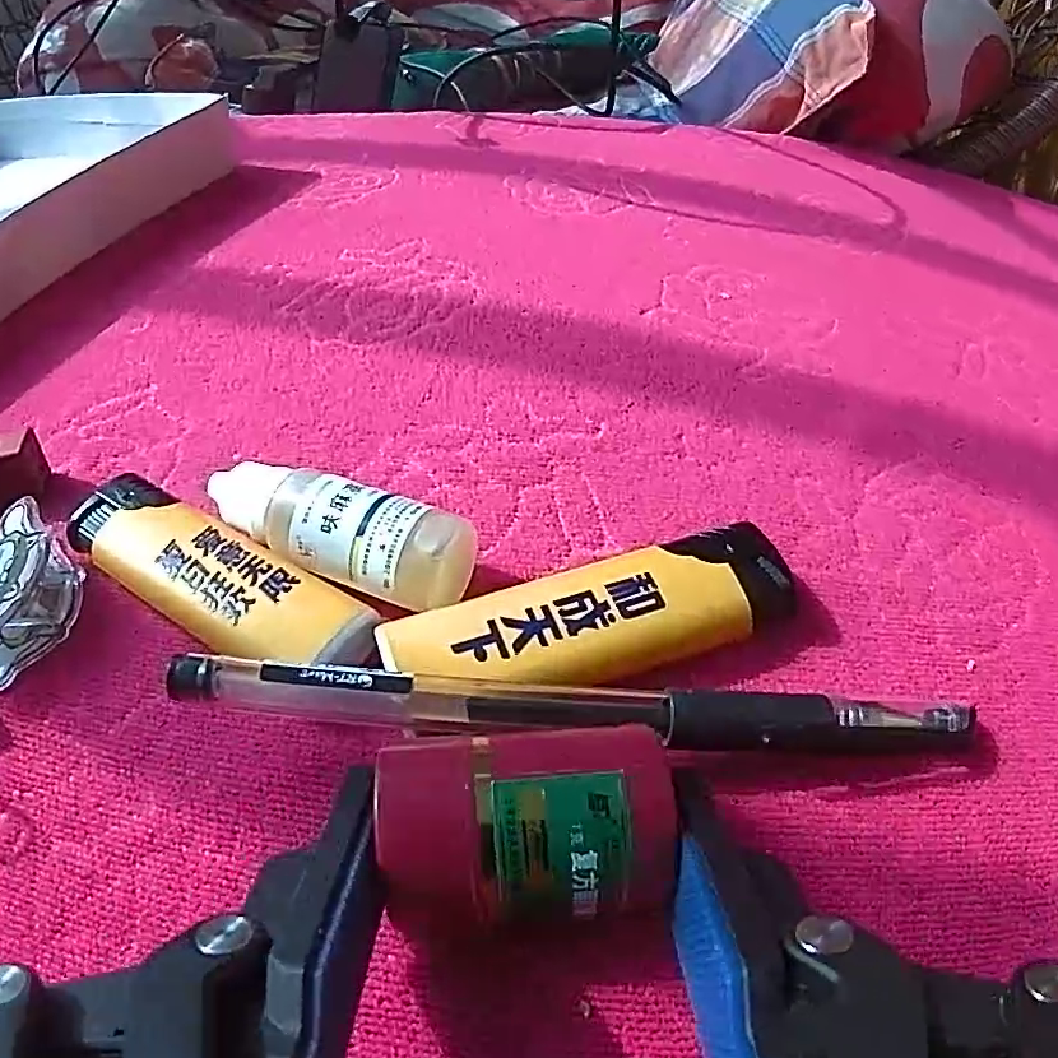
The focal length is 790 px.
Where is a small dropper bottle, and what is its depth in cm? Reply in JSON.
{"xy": [355, 536], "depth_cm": 14.5}
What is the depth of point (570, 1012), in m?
0.11
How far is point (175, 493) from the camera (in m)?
0.18
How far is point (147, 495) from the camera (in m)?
0.16
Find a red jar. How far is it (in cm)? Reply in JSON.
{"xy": [527, 829], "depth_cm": 10.1}
